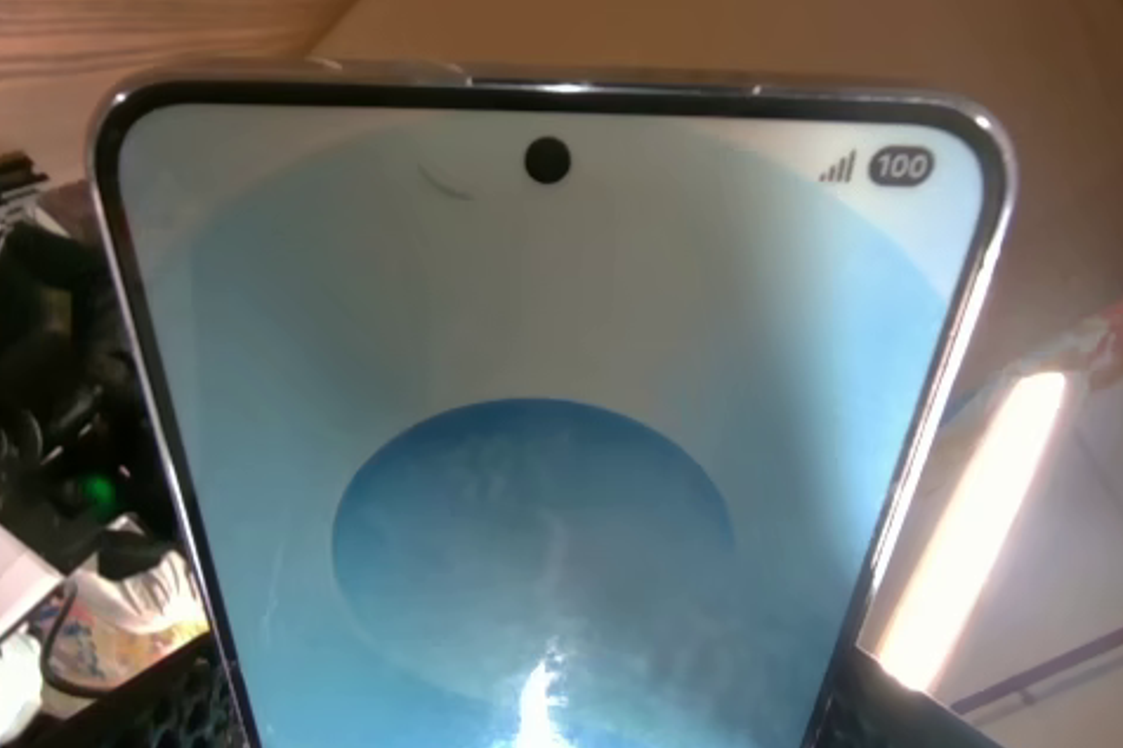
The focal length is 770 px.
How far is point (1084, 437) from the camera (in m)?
2.832
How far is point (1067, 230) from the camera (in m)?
0.800
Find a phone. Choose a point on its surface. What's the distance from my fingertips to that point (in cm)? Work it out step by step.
Where the fingertips would meet: at (525, 671), depth ~ 9.5 cm
Phone: at (548, 319), depth ~ 6.6 cm
Forward = object depth - fingertip depth = 6.6 - 9.5 = -2.9 cm
Right of the fingertips ~ 0.2 cm
Down from the fingertips ~ -4.1 cm
Total distance = sqrt(forward**2 + right**2 + down**2) = sqrt((-2.9)**2 + 0.2**2 + (-4.1)**2) = 5.0 cm
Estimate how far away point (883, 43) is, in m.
0.738
